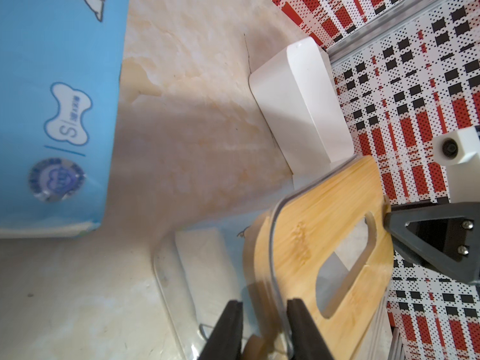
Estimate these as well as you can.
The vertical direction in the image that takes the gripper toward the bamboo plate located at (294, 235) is up.
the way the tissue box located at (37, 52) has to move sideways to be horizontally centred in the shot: right.
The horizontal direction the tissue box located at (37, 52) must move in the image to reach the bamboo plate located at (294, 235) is right.
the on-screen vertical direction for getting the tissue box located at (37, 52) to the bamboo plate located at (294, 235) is down
